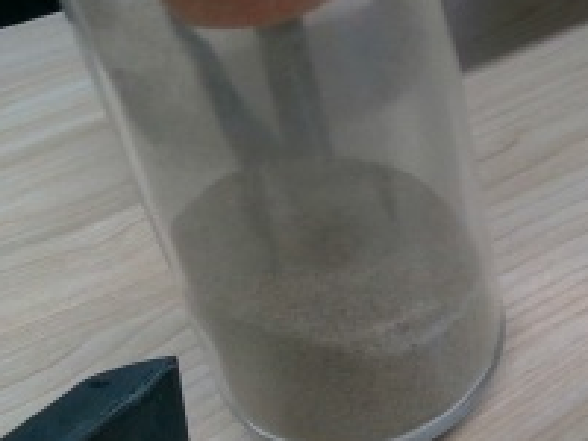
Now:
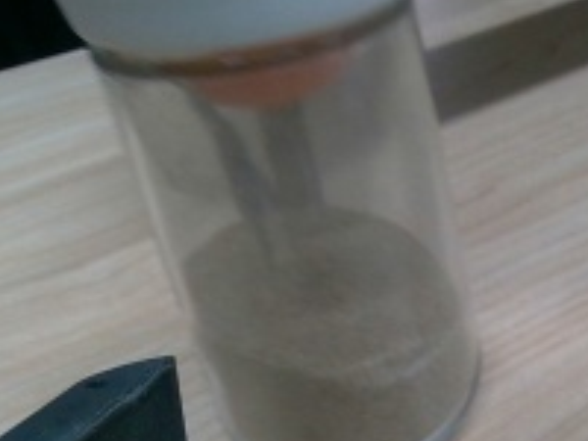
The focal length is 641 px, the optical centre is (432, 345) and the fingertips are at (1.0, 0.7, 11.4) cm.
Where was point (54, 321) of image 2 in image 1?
[52, 286]
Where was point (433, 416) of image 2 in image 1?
[451, 387]
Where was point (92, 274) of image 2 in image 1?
[93, 236]
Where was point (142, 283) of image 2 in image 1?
[143, 245]
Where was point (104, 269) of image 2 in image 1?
[105, 230]
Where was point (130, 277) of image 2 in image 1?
[132, 239]
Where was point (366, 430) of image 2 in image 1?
[377, 403]
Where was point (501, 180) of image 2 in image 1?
[526, 132]
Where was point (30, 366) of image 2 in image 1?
[27, 333]
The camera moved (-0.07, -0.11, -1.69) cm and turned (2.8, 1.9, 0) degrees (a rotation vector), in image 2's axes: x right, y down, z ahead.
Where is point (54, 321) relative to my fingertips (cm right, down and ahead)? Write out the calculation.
Same point in image 1: (52, 286)
Lens distortion: small
With the camera's turn undone = (52, 286) rotated by (-2.8, -1.9, 0) degrees = (24, 317)
Parallax in x = 24 − 54 = -30 px
Pixels from centre = 24 − 432 = -408 px
Depth = (focal length × move right − pixels from centre × move ahead) / parallax = (641 × (-0.07) − (-408) × (-1.69)) / (-30) = (-44.87 − 689.52) / (-30) = -734.39 / (-30) = 24.5 cm
Right of the camera ≈ -14.6 cm
Down from the camera ≈ -0.9 cm
From the fingertips = (right, down, depth) − fingertips = (-14.6, -0.9, 24.5) − (1.0, 0.7, 11.4) = (-15.6, -1.6, 13.1) cm
Between the fingers? no
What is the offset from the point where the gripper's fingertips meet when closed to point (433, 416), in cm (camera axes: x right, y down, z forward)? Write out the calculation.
Same point in image 1: (451, 387)
Lens distortion: small
With the camera's turn undone = (451, 387) rotated by (-2.8, -1.9, 0) degrees = (430, 419)
Parallax in x = 430 − 433 = -3 px, too small to triangulate
Estimated depth ≈ 19.2 cm
Right of the camera = (x − centre x) × depth / focal length = (433 − 432) × 19.2 / 641 = 0.0 cm
Down from the camera = (y − centre y) × depth / focal length = (416 − 345) × 19.2 / 641 = 2.1 cm
From the fingertips = (right, down, depth) − fingertips = (0.0, 2.1, 19.2) − (1.0, 0.7, 11.4) = (-1.0, 1.4, 7.8) cm
Between the fingers? no
